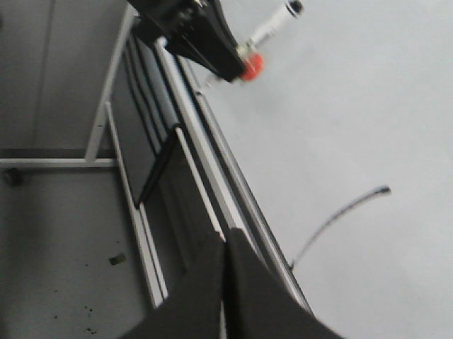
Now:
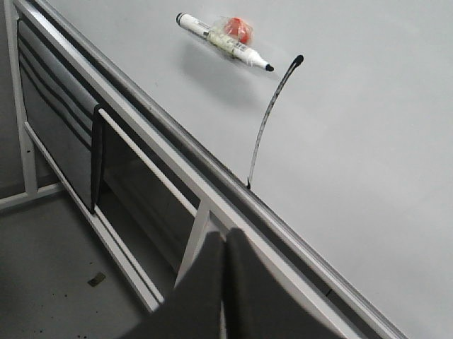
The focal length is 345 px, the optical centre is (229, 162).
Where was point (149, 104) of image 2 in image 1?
[224, 149]
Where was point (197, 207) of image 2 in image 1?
hidden
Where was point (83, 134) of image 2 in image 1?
[155, 141]
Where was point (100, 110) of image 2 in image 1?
[177, 128]
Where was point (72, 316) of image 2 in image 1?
[86, 286]
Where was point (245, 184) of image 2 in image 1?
[288, 264]
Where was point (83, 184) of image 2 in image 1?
[138, 181]
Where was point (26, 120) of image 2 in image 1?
[109, 101]
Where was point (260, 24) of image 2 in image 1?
[356, 139]
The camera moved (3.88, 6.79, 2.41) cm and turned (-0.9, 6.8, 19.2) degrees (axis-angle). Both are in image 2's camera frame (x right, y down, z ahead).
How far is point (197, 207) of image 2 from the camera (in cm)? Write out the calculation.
Same point in image 1: hidden, so can't triangulate
Depth ≈ 49.5 cm
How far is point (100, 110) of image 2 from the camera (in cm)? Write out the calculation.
Same point in image 1: (177, 128)
Lens distortion: small
Without the rotation = (177, 128) rotated by (0.9, -6.8, -19.2) degrees = (125, 148)
Disparity in y = 148 - 110 = 38 px
Pixels from centre = 148 - 162 = -14 px
Depth = (focal length × move down - pixels from centre × move ahead) / disparity = (345 × 6.79 - (-14) × 2.41) / 38 = (2342.55 - (-33.74)) / 38 = 2376.29 / 38 = 62.5 cm
